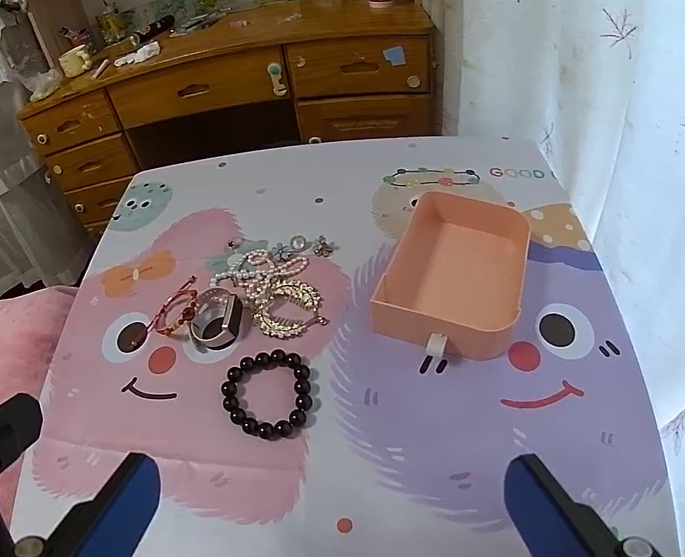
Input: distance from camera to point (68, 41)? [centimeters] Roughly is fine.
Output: ~111 centimeters
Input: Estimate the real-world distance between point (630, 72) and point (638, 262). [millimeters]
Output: ~239 millimeters
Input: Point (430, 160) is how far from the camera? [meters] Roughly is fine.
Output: ~0.60 meters
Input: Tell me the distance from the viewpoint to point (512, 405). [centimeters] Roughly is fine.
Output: ~35 centimeters
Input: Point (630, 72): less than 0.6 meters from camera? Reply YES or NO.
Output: YES
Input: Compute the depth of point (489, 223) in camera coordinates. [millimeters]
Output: ~482 millimeters
